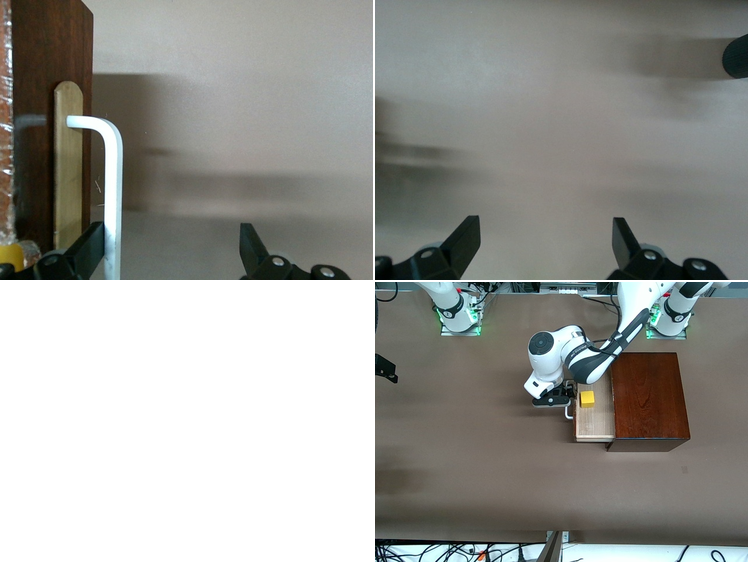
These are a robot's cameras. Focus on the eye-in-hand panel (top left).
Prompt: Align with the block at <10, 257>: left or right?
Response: left

